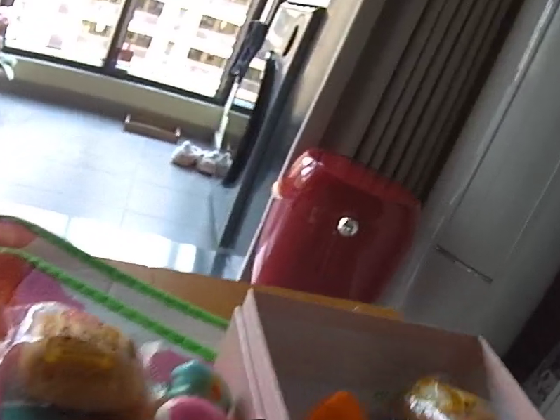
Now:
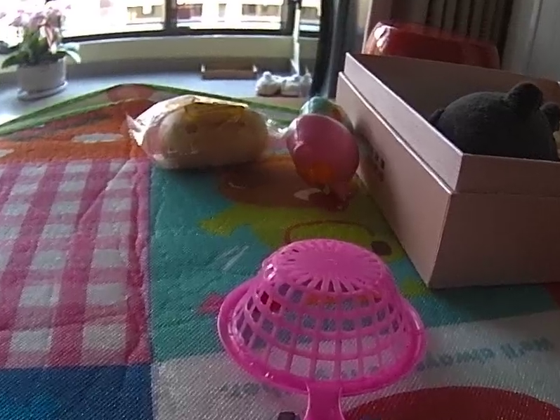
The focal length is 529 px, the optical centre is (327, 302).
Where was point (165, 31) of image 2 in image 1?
[103, 68]
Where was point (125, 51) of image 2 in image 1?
[58, 79]
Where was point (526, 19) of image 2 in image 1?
[459, 175]
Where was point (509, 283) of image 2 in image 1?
out of view
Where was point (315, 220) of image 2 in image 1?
out of view
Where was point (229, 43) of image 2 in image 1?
[160, 99]
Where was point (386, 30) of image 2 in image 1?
[310, 164]
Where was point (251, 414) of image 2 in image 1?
out of view
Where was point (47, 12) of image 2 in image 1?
out of view
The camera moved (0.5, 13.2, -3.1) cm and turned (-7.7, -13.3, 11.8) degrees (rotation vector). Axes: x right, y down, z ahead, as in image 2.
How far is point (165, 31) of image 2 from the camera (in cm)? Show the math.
In image 1: (103, 68)
Lens distortion: too large to triangulate
Depth ≈ 249.9 cm
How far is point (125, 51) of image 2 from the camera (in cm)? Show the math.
In image 1: (58, 79)
Lens distortion: too large to triangulate
Depth ≈ 245.1 cm
